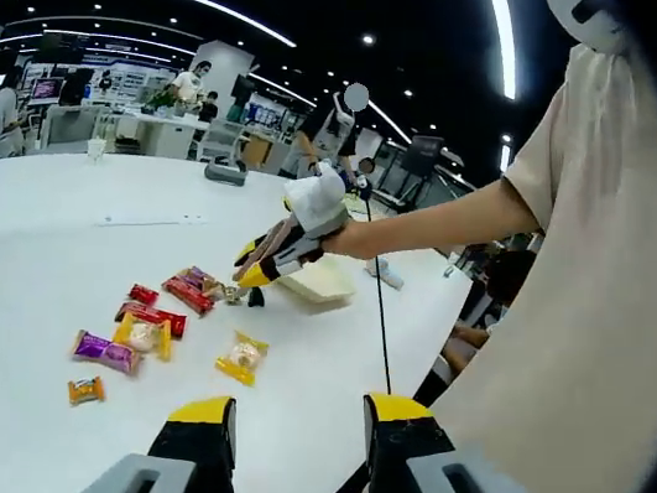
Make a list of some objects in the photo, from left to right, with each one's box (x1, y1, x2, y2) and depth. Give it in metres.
- purple wrapped candy: [72, 329, 141, 375]; 0.229 m
- white cup: [88, 139, 106, 164]; 0.600 m
- yellow wrapped candy: [113, 312, 172, 362]; 0.260 m
- red wrapped candy: [115, 301, 187, 338]; 0.293 m
- red wrapped candy: [127, 284, 158, 307]; 0.321 m
- red wrapped candy: [162, 277, 214, 316]; 0.362 m
- purple wrapped candy: [177, 266, 214, 291]; 0.394 m
- office chair: [197, 119, 244, 165]; 2.661 m
- yellow wrapped candy: [215, 331, 268, 385]; 0.310 m
- computer monitor: [401, 136, 444, 178]; 1.849 m

